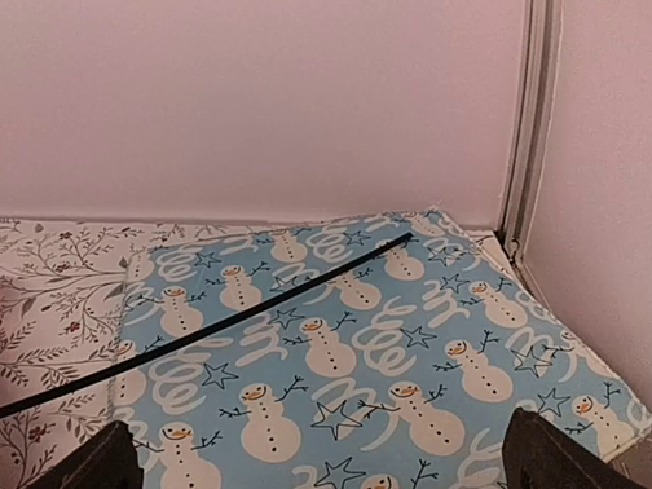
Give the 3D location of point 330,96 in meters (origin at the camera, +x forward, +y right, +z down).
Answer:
(0.454, 0.005, -0.158)

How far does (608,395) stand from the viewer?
9.85 inches

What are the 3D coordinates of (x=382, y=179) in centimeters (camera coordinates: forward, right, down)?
(49.7, 6.4, -7.4)

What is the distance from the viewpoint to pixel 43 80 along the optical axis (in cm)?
45.0

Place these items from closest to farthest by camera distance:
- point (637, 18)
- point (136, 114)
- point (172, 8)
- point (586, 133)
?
point (637, 18), point (586, 133), point (172, 8), point (136, 114)

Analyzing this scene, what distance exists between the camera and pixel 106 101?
0.464 meters

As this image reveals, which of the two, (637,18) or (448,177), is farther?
(448,177)

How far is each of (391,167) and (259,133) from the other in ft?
0.501

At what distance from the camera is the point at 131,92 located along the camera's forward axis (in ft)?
1.504

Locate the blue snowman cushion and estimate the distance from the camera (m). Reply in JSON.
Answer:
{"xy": [368, 368], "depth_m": 0.291}

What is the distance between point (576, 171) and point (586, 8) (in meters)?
0.157

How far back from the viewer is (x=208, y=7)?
40.8 cm

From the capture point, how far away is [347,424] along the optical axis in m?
0.251

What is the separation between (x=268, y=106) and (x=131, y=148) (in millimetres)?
180

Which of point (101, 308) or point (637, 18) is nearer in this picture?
point (637, 18)

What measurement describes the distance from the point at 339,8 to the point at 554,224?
1.038 feet

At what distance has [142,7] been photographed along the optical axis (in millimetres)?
408

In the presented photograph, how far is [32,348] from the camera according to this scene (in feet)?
0.998
